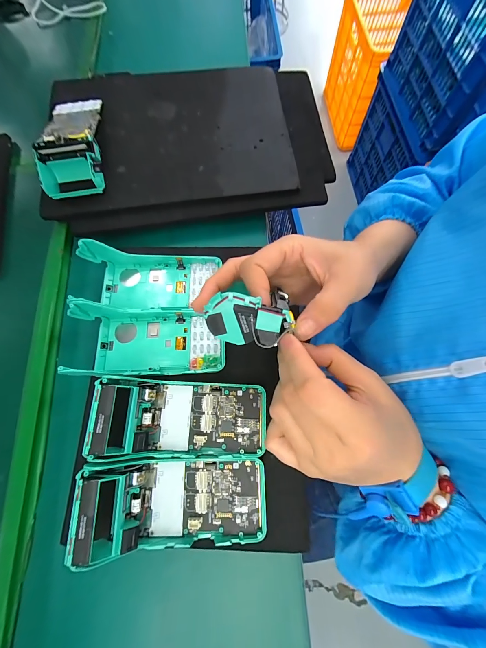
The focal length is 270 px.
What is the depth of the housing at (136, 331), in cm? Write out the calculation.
Edges: (68, 316), (211, 332)
Actual span: about 16.5 cm
Span in pixels = sqrt((211 - 68)^2 + (332 - 316)^2) = 144 px
Distance = focal length * actual span / span in pixels = 270 * 16.5 / 144 = 30.9 cm
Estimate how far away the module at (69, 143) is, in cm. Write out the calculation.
Edges: (69, 102), (69, 198)
Actual span: about 12.7 cm
Span in pixels = 198 - 102 = 96 px
Distance = focal length * actual span / span in pixels = 270 * 12.7 / 96 = 35.7 cm
